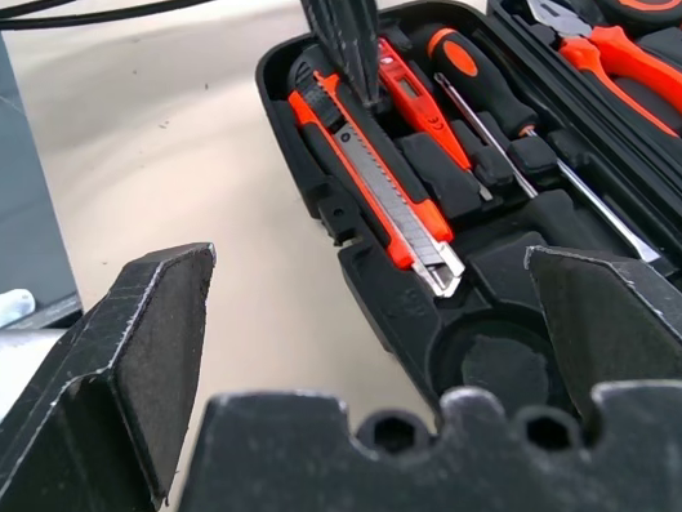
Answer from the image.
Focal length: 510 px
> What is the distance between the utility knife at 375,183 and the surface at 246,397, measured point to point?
~19.1 centimeters
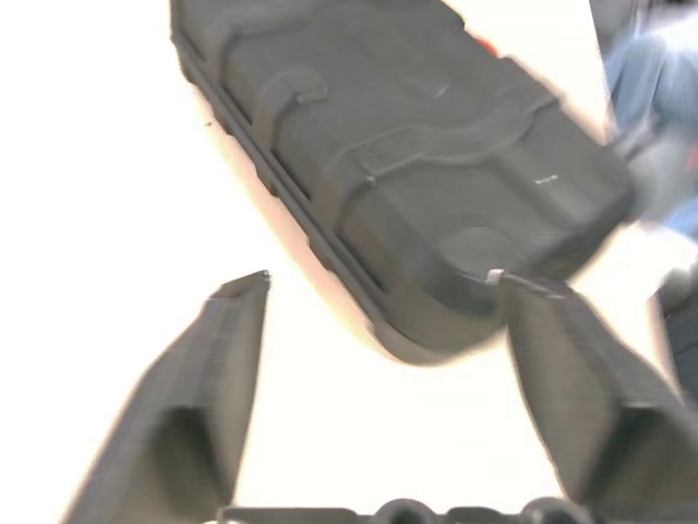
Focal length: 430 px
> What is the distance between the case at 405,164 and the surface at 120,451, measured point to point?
~12.5 centimeters
